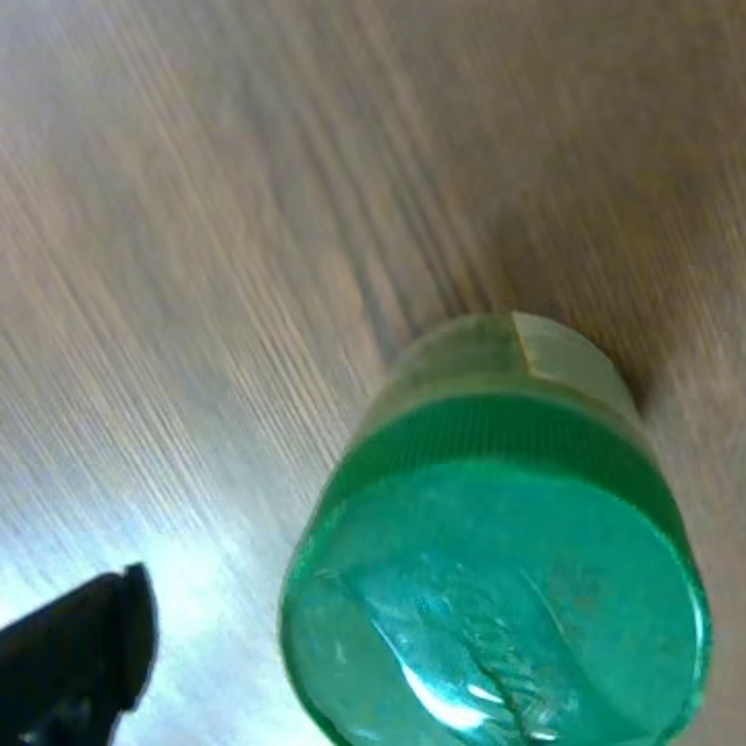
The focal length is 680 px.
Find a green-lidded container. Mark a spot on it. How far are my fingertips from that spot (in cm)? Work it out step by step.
Where the fingertips would meet: at (442, 618), depth ≈ 9.5 cm
Green-lidded container: at (494, 614), depth ≈ 9.7 cm
Ahead = object depth - fingertip depth = 9.7 - 9.5 = 0.2 cm
Right of the fingertips ≈ 0.7 cm
Down from the fingertips ≈ 0.0 cm
Distance = sqrt(ahead^2 + right^2 + down^2) = sqrt(0.2^2 + 0.7^2 + 0.0^2) = 0.7 cm
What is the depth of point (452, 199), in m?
0.160
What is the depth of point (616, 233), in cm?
15.9
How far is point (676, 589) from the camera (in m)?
0.094
